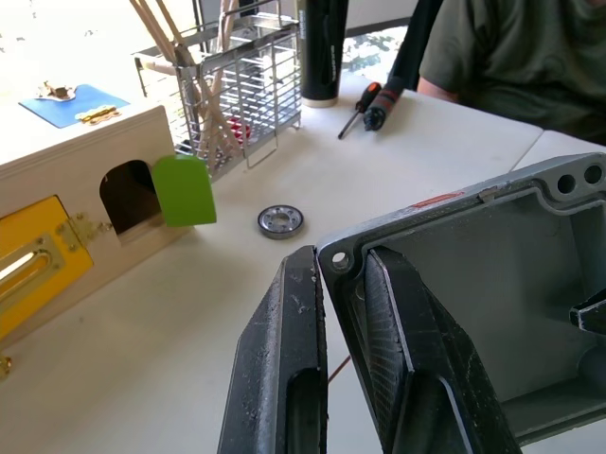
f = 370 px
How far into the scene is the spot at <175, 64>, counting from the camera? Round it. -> About 0.34 m.
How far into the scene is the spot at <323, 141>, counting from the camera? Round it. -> About 0.50 m.
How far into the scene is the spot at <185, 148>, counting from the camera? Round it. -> About 0.40 m.
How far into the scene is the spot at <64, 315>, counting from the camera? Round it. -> About 0.29 m.
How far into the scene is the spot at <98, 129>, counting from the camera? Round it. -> About 0.26 m.
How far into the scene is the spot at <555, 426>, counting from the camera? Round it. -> About 0.11 m.
